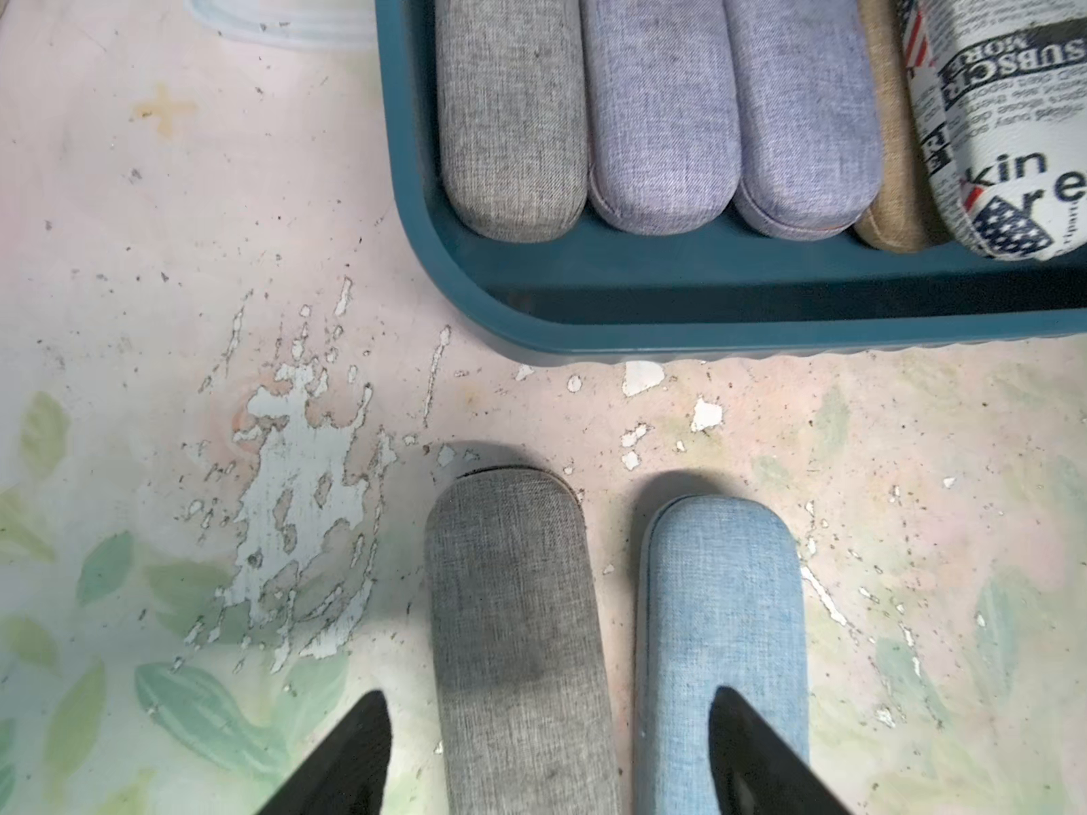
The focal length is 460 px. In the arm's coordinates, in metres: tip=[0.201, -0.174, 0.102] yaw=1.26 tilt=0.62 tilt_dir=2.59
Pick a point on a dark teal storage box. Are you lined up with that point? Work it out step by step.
Dark teal storage box: pixel (601, 295)
Where the gripper would land, going straight down: (521, 615)
Gap right in the picture: about 0.039 m
Gap up in the picture: about 0.120 m
Picture right, in the arm's axes = (cos(yaw), sin(yaw)) = (cos(1.26), sin(1.26)) = (0.306, 0.952)
Picture up, in the arm's axes = (-sin(yaw), cos(yaw)) = (-0.952, 0.306)
Move = gap right * picture right + gap up * picture up = 0.039 * (0.306, 0.952) + 0.120 * (-0.952, 0.306) = (-0.102, 0.074) m
Target = tip + move = (0.201, -0.174) + (-0.102, 0.074) = (0.099, -0.100) m
Distance to move = sqrt((-0.102)^2 + 0.074^2) = 0.126 m
Lined up (within 0.02 m)? 0.126 >= 0.02, so no
